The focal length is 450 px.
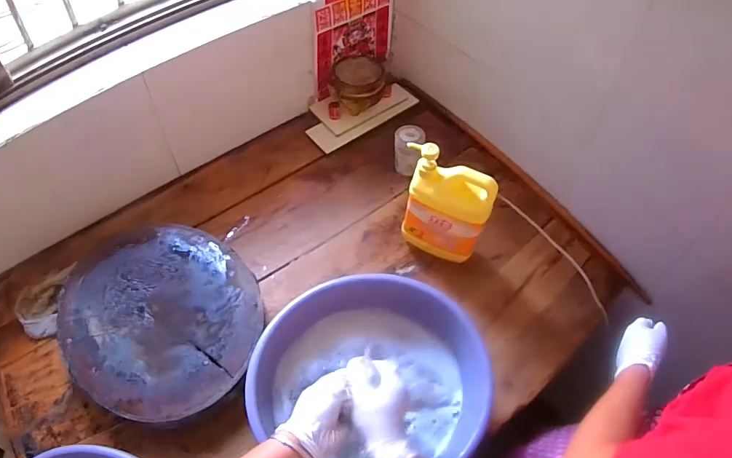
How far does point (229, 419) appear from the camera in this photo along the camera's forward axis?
0.671 metres

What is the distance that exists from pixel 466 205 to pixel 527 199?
304mm

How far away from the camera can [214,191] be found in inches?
37.28

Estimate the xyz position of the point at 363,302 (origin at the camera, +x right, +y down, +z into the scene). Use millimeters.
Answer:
(-2, 114, 690)

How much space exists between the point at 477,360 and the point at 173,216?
2.229ft

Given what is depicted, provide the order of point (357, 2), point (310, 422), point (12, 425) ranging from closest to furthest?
point (310, 422), point (12, 425), point (357, 2)

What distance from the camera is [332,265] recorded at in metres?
0.869

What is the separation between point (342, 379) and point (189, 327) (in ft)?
1.014

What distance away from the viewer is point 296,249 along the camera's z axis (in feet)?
2.862

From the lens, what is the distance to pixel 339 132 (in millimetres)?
1063

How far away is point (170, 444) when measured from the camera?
25.11 inches

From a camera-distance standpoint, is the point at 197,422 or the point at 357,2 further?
the point at 357,2

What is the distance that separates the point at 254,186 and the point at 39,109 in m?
0.489

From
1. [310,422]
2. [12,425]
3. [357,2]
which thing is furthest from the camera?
[357,2]

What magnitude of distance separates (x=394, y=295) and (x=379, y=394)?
0.624ft

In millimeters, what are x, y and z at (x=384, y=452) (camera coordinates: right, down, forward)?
(31, 260, 477)

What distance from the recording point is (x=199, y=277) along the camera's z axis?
0.757m

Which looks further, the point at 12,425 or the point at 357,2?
the point at 357,2

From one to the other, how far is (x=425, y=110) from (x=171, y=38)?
0.649m

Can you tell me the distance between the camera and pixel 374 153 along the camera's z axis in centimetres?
104.5

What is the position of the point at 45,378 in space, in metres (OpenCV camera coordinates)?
(-0.600, 0.319, 0.675)

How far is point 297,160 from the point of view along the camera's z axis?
101.3cm

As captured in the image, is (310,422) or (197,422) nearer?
(310,422)
